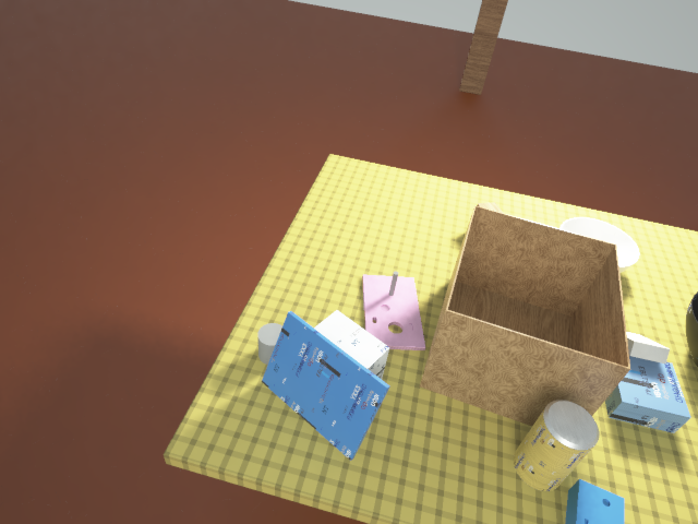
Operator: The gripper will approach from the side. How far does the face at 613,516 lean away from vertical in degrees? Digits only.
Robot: 90
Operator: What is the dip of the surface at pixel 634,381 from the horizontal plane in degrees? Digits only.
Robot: 0
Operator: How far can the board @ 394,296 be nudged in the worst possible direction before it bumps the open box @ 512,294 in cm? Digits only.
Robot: 0.8
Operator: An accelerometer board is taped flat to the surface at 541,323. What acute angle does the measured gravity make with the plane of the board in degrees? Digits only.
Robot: 90
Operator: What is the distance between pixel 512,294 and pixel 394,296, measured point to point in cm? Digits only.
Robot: 22.3
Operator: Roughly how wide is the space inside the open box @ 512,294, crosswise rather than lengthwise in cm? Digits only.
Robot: 22.5
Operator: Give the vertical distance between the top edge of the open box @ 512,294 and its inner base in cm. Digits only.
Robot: 17.2
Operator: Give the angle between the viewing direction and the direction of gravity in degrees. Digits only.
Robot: 48
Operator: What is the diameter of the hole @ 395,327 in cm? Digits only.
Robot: 2.6
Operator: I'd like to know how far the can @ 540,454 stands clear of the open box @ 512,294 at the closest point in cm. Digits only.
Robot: 3.0
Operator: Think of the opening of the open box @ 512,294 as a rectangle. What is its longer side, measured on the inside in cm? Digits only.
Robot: 25.4
